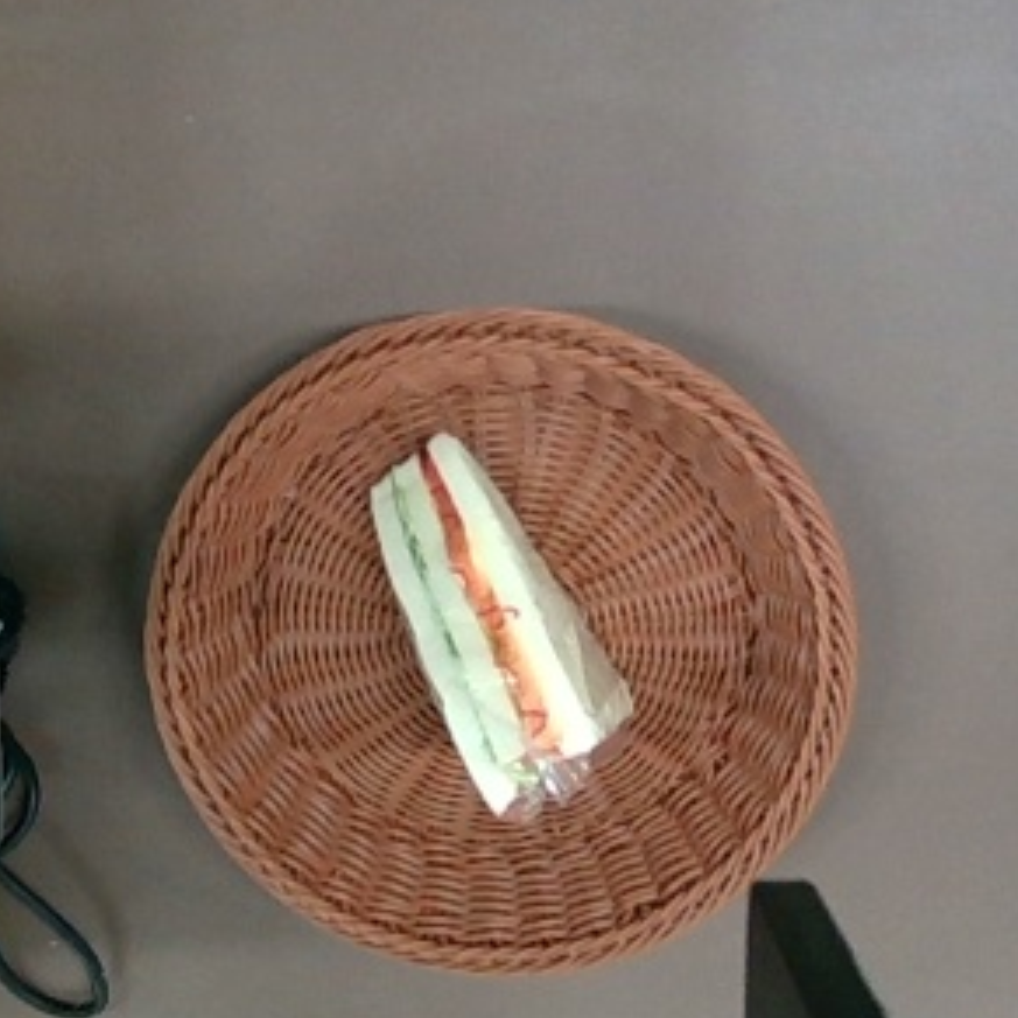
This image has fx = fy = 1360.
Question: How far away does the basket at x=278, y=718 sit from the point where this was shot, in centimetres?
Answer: Looks like 61 cm.

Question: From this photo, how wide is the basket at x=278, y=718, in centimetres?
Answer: Probably around 29 cm.

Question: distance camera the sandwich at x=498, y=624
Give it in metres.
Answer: 0.51 m from the camera.

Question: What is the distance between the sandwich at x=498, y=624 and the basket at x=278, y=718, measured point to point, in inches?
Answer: Around 6 in, point to point.

